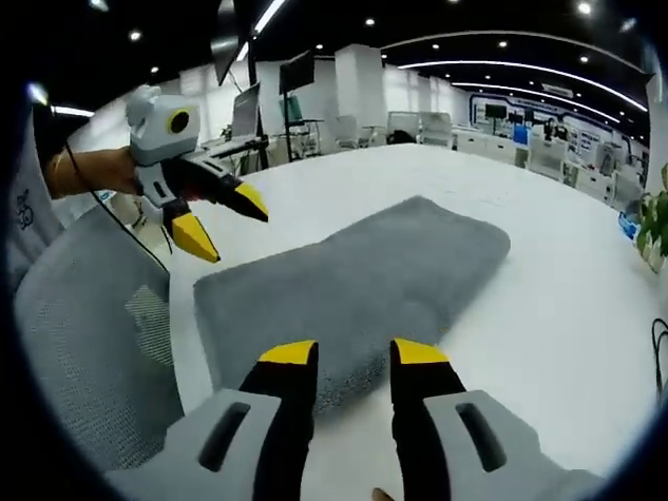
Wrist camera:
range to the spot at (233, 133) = 37 inches
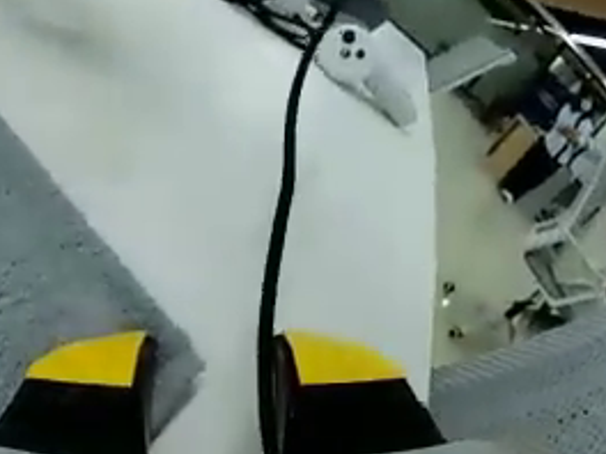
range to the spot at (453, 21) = 210 inches
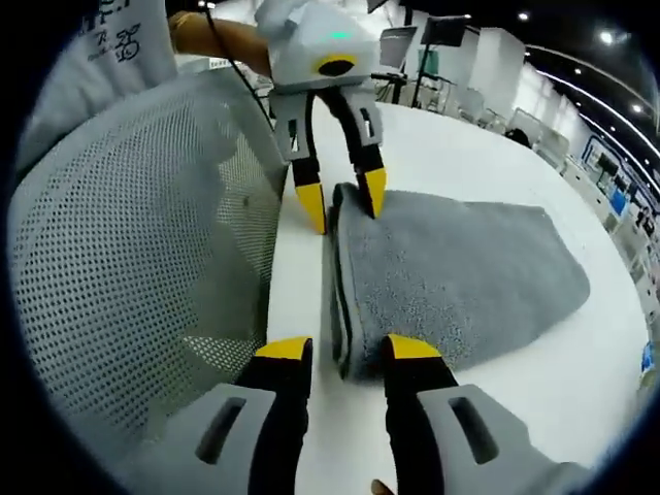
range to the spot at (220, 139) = 7 inches
